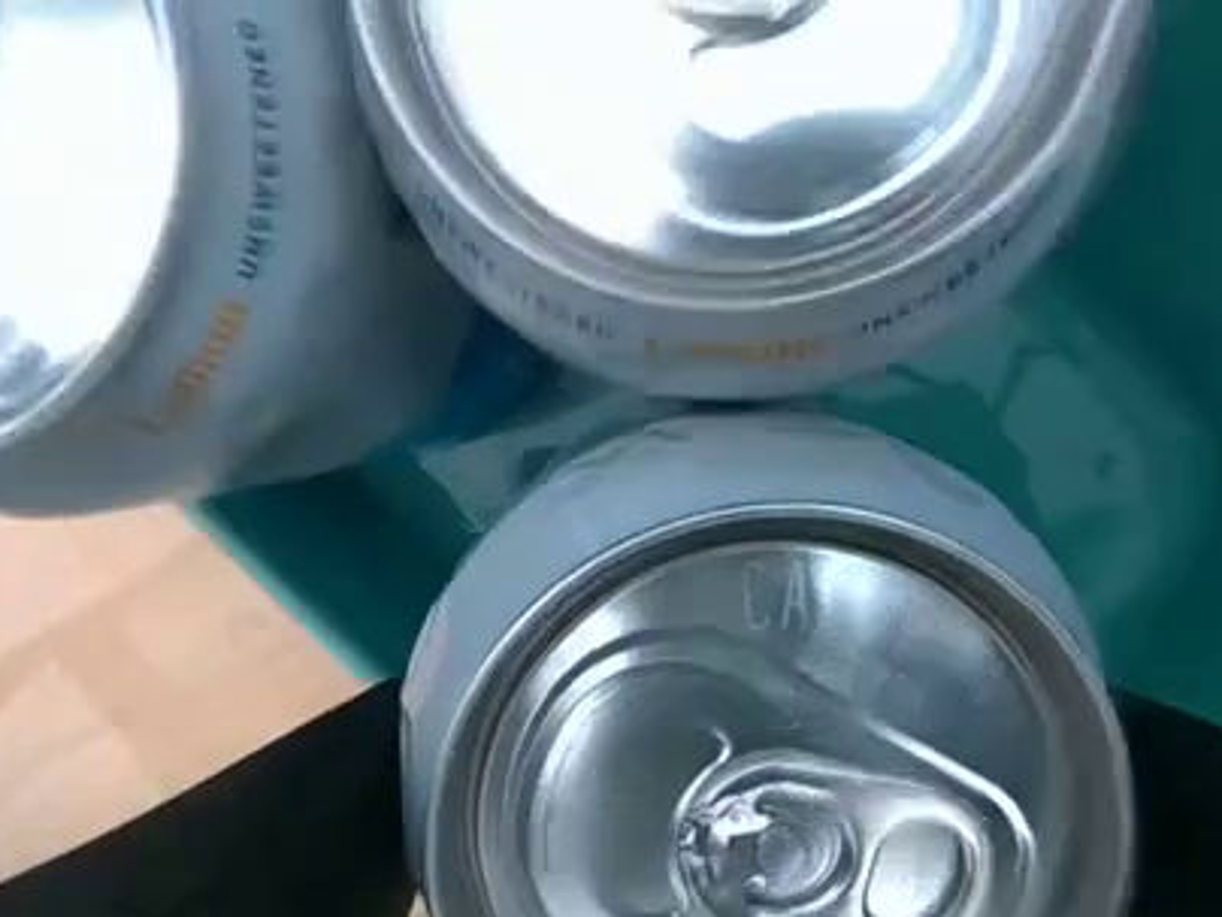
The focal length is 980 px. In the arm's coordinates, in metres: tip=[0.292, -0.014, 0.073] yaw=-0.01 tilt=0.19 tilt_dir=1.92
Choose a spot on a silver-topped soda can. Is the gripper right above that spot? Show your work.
Silver-topped soda can: at (754, 803)
Where the gripper would land: (743, 723)
Offset right in the image ~ 0.000 m
Offset up in the image ~ 0.006 m (measured in the arm's xy plane; from this camera angle, the point appears below the landing spot)
Image right, in the arm's axes = (cos(yaw), sin(yaw)) = (cos(-0.01), sin(-0.01)) = (1.000, -0.010)
Image up, in the arm's axes = (-sin(yaw), cos(yaw)) = (0.010, 1.000)
Move = offset right * image right + offset up * image up = 0.000 * (1.000, -0.010) + 0.006 * (0.010, 1.000) = (0.000, 0.006) m
New position = tip + move = (0.292, -0.014) + (0.000, 0.006) = (0.292, -0.008) m
Distance to move = sqrt(0.000**2 + 0.006**2) = 0.006 m
Lined up (within 0.02 m)? 0.006 < 0.02, so yes
